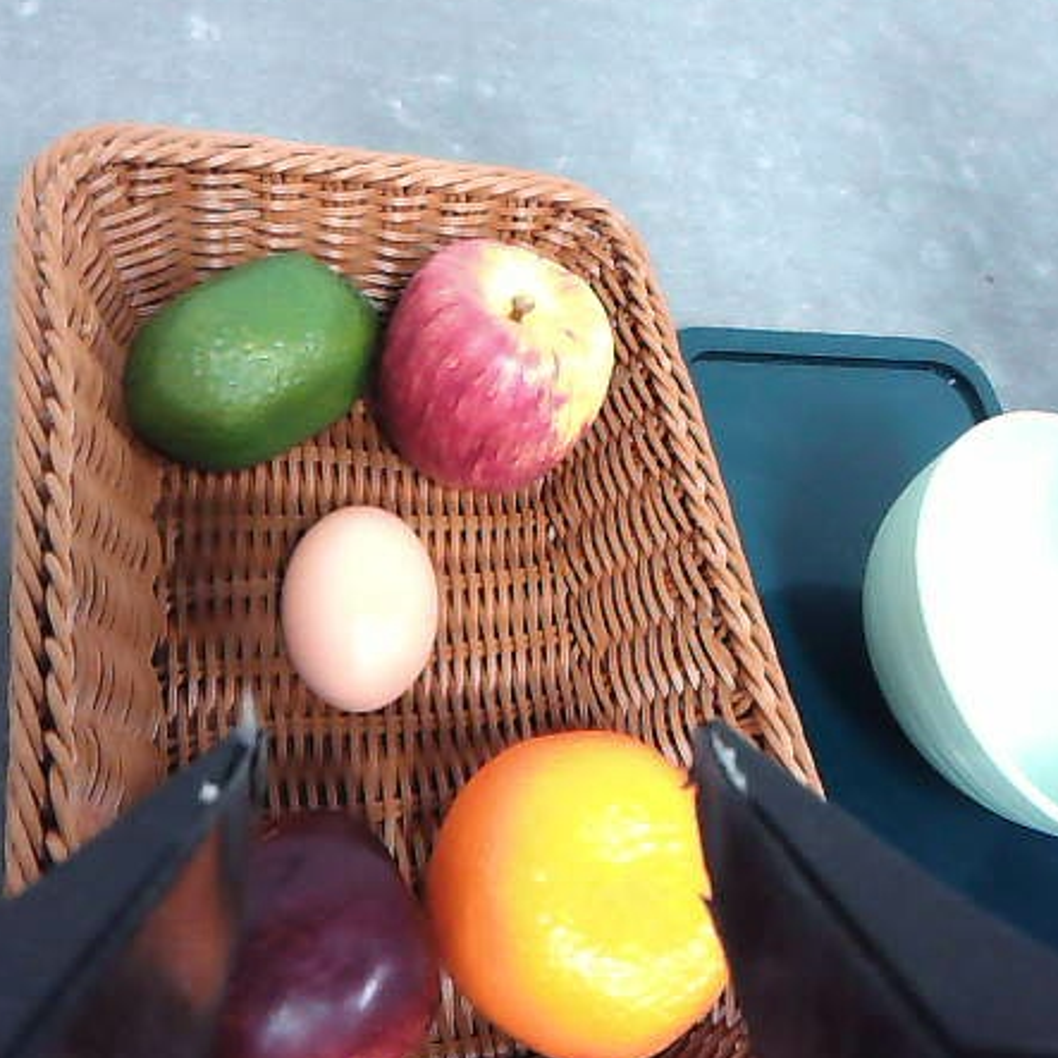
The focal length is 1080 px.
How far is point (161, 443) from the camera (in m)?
0.311
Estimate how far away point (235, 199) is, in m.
0.343
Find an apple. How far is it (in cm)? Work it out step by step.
Location: (497, 342)
Edges: (437, 479), (547, 259)
Apparent size = √((547 - 437)² + (479 - 259)²) = 246 px
Physical size ≈ 7.7 cm
Distance = focal length · physical size / apparent size = 1080 · 7.7 / 246 = 33.8 cm
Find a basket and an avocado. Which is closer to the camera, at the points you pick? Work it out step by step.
Basket: at (598, 595), depth ≈ 35.0 cm
Avocado: at (259, 357), depth ≈ 30.2 cm
Compare the depths: 30.2 < 35.0
Closer to the camera: avocado
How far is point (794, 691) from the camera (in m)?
0.379
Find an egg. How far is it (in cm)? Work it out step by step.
Location: (359, 583)
Edges: (359, 507), (359, 710)
Apparent size = 710 - 507 = 203 px
Physical size ≈ 5.8 cm
Distance = focal length · physical size / apparent size = 1080 · 5.8 / 203 = 30.9 cm
